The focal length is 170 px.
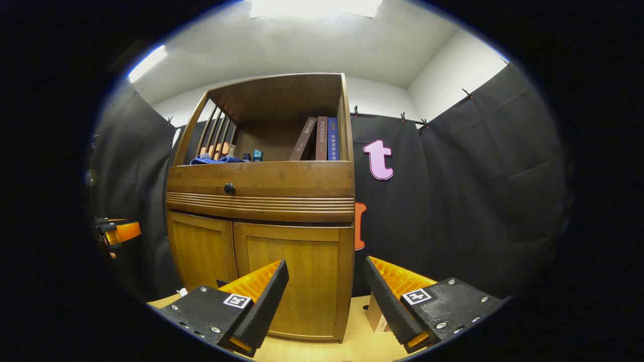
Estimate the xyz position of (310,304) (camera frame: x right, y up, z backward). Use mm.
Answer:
(-31, -343, -293)

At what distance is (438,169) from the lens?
0.881 metres

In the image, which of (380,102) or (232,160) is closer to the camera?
(232,160)

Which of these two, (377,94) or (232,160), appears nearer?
(232,160)

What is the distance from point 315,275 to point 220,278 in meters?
0.274

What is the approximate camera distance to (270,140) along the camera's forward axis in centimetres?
76.1

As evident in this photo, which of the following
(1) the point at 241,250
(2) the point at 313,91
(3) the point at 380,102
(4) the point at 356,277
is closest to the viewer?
(1) the point at 241,250

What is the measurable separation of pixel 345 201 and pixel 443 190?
0.884 meters

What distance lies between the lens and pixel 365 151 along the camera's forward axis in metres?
0.948

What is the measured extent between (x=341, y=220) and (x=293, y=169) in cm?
16.3

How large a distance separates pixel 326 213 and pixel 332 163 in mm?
125

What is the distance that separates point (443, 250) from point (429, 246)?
12.1cm

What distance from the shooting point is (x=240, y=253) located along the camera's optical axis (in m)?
0.313

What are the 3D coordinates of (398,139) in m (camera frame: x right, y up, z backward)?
(0.532, 0.365, -1.002)

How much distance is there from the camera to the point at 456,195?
28.08 inches

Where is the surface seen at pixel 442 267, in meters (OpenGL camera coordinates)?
(0.744, -0.590, -0.656)

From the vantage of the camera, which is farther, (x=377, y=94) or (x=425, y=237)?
(x=377, y=94)

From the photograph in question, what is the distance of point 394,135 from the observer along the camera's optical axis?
3.307 ft

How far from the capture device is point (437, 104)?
125.8cm

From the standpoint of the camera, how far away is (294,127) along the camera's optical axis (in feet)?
2.554

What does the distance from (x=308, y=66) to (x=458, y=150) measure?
2.131m

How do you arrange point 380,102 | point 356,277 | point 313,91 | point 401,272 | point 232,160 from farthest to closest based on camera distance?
point 380,102 → point 356,277 → point 313,91 → point 232,160 → point 401,272

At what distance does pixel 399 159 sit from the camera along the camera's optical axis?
3.134 feet
